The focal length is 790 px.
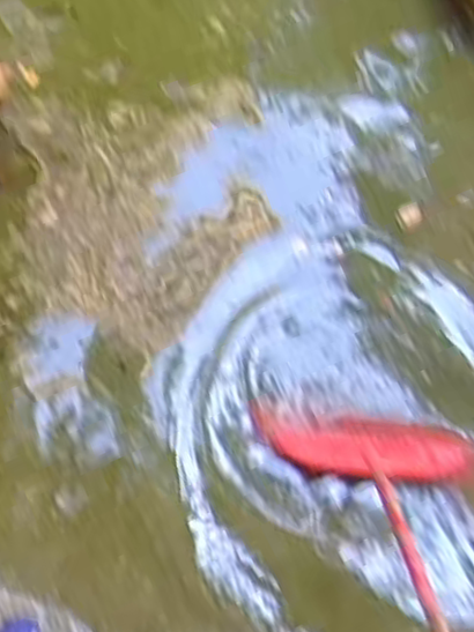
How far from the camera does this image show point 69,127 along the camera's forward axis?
61.04 inches

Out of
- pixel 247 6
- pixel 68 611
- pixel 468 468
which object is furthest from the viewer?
pixel 247 6

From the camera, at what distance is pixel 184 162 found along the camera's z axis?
1494mm

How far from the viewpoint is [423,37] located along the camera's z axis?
1785 mm

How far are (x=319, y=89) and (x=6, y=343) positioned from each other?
1078 mm

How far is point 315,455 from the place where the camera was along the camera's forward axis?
137.8 centimetres

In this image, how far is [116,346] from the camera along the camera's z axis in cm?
141.6

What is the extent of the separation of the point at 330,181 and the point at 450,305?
1.076 ft

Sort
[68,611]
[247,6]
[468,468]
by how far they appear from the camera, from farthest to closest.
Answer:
1. [247,6]
2. [468,468]
3. [68,611]

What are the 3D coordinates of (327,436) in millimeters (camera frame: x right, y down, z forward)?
(152, 200, 1394)

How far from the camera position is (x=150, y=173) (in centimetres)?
149.4

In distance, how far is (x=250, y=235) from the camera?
1485 millimetres

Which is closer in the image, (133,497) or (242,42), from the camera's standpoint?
(133,497)

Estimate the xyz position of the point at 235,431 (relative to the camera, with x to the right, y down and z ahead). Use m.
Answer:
(-0.005, 0.195, 1.390)

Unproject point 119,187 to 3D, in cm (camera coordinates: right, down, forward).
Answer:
(-22.8, -25.0, 150.8)

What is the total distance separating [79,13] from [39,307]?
807 mm

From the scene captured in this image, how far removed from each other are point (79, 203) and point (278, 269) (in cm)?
40.4

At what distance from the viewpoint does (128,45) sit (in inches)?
70.40

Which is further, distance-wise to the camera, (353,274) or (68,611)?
(353,274)

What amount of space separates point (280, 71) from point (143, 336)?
3.002 feet

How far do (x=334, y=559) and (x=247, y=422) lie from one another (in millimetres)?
257

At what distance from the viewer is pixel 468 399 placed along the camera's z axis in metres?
1.42

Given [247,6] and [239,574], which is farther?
[247,6]
